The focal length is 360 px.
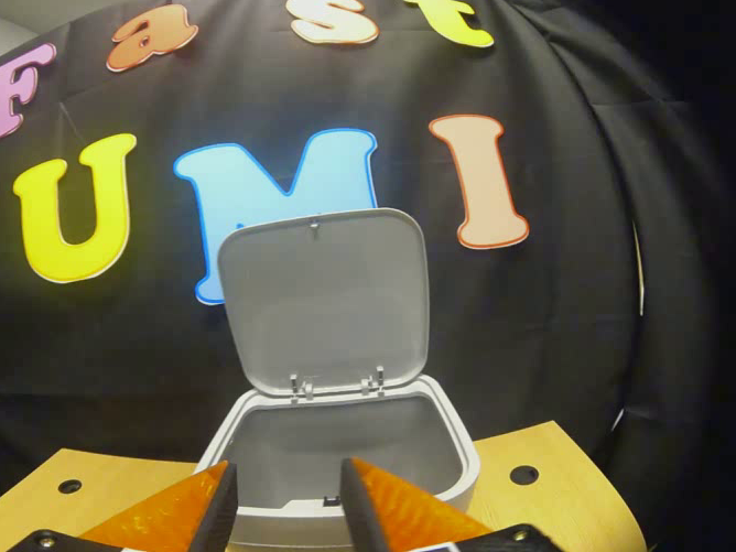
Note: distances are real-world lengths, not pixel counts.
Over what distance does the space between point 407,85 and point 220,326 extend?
22.97 inches

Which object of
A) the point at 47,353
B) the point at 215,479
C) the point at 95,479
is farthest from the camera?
the point at 47,353

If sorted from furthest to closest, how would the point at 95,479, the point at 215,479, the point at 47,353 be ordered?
the point at 47,353
the point at 95,479
the point at 215,479

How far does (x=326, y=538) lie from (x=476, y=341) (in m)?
0.48

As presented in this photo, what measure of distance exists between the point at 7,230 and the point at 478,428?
104.8 cm

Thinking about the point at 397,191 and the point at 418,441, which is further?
the point at 397,191

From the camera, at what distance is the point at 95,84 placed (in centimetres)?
46.7

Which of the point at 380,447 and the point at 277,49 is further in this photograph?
the point at 277,49

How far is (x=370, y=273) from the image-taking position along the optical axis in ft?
1.04

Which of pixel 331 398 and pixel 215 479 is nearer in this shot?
pixel 215 479

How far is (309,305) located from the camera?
1.039 ft

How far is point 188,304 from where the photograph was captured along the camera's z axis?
1.696 ft

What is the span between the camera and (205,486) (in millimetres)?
102

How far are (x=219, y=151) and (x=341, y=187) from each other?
0.21 m

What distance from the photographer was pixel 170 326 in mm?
511

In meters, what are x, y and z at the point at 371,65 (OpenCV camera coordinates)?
(0.035, -0.443, 0.545)

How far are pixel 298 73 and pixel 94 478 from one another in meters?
0.91

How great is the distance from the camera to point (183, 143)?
508 millimetres

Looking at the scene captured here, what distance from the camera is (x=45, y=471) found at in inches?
13.55

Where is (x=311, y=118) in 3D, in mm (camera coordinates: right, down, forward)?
(-79, -304, 537)

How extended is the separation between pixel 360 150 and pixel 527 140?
329 mm

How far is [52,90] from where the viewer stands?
0.44 metres

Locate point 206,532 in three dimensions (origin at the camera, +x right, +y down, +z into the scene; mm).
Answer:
(-43, 87, 70)
